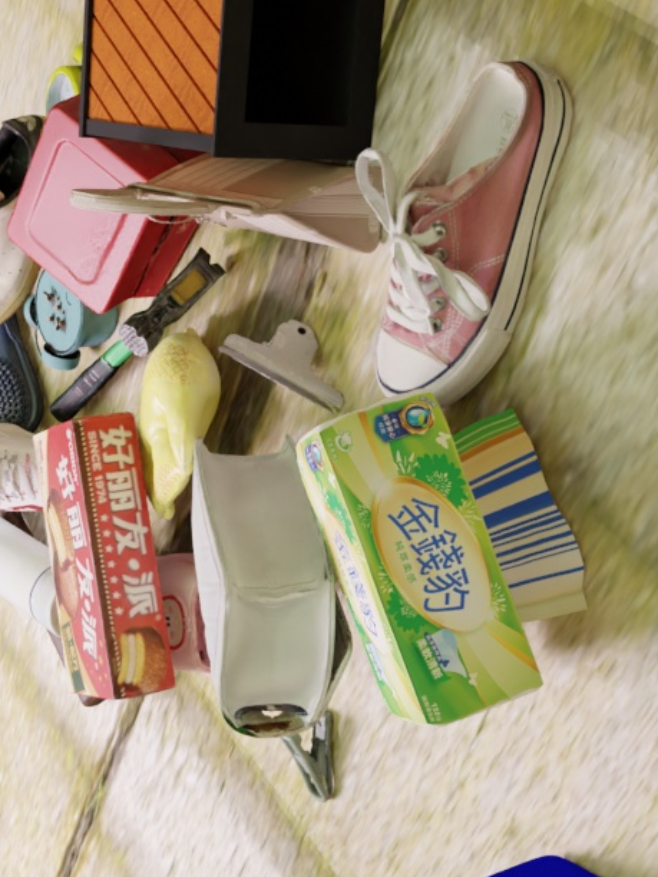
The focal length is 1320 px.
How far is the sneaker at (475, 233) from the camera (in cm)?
83.4
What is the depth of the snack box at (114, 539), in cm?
113.3
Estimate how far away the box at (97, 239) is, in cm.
111.7
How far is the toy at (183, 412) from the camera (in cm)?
109.2
